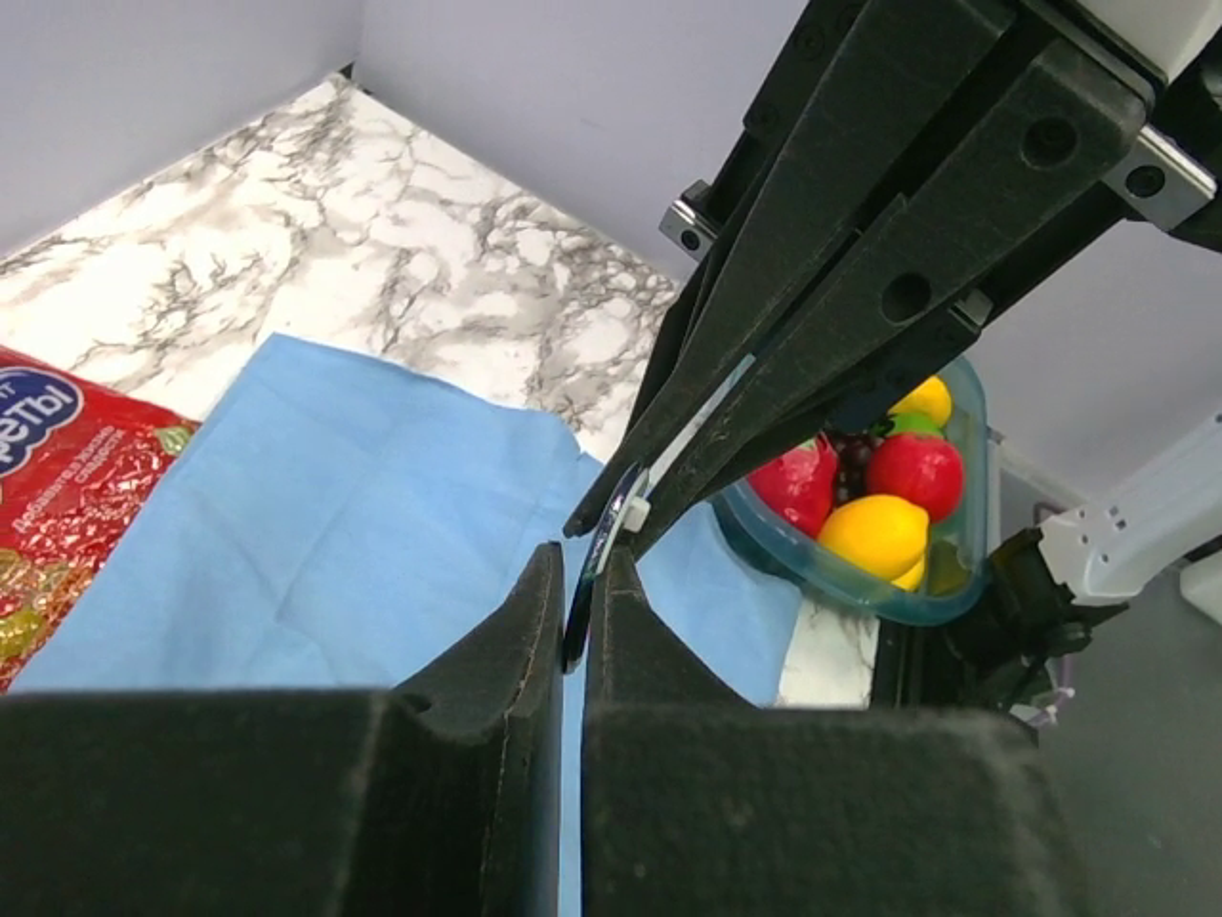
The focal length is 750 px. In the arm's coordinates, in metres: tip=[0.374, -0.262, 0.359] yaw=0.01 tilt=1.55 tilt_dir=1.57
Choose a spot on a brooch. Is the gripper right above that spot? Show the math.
Brooch: at (600, 537)
Going straight down, the gripper lands at: (371, 869)
Offset right in the image ≈ 0.001 m
Offset up in the image ≈ 0.002 m
Image right, in the arm's axes = (cos(yaw), sin(yaw)) = (cos(0.01), sin(0.01)) = (1.000, 0.010)
Image up, in the arm's axes = (-sin(yaw), cos(yaw)) = (-0.010, 1.000)
Move = offset right · image right + offset up · image up = 0.001 · (1.000, 0.010) + 0.002 · (-0.010, 1.000) = (0.001, 0.002) m
New position = tip + move = (0.374, -0.262) + (0.001, 0.002) = (0.375, -0.260) m
Distance to move = √(0.001² + 0.002²) = 0.002 m
Lined up (within 0.02 m)? 0.002 < 0.02, so yes
